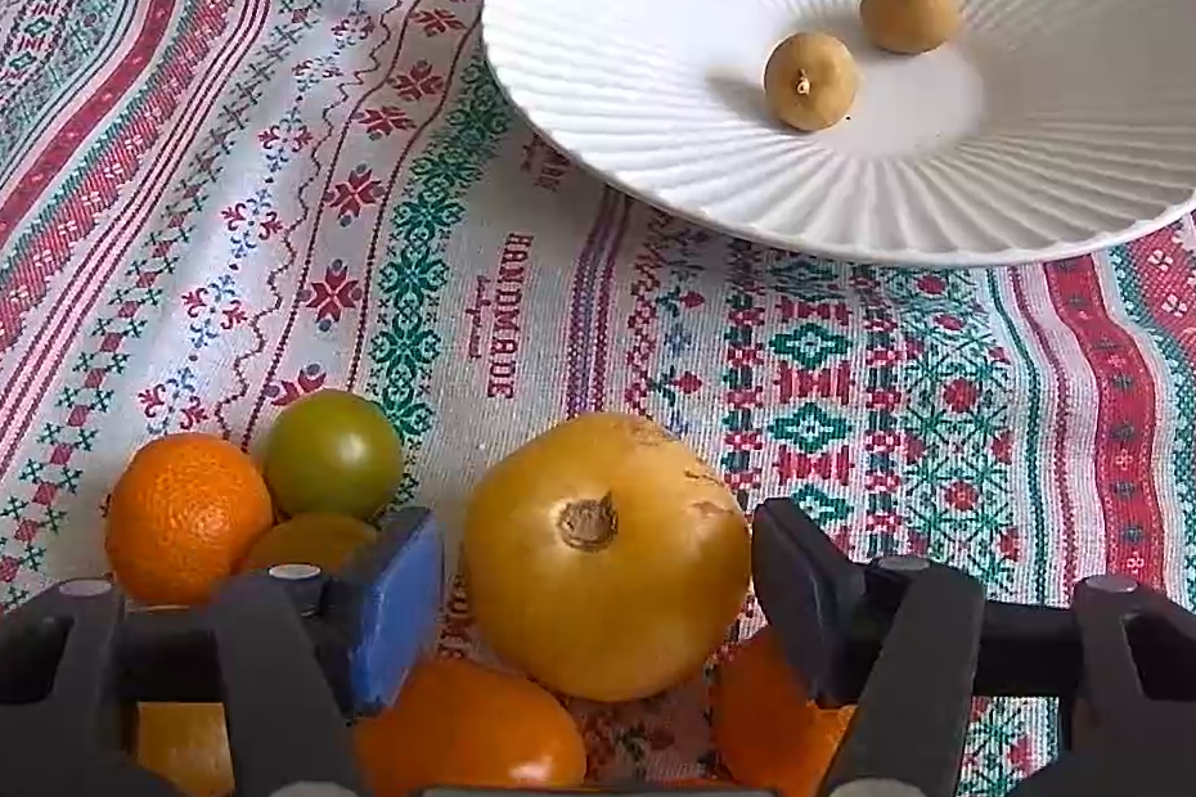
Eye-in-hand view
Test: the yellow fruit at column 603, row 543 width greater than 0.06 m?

No

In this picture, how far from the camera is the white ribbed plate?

0.23 m

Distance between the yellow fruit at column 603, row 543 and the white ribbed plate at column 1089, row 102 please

0.18 m

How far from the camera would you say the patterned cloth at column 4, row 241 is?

0.25 m

